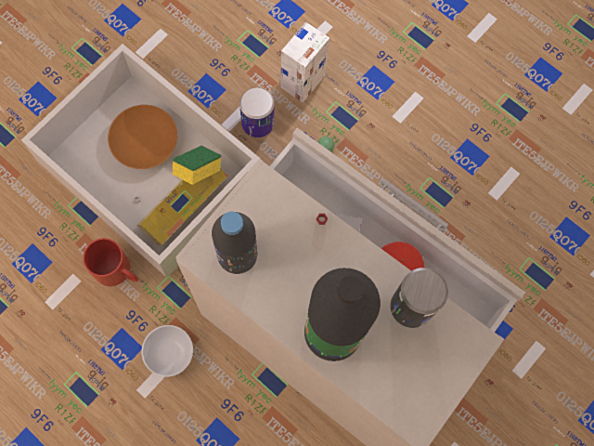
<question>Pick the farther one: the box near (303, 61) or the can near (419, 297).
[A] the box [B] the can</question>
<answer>A</answer>
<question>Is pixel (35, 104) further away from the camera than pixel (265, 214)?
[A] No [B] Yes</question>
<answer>B</answer>
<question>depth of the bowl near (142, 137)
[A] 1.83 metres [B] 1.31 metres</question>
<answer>A</answer>
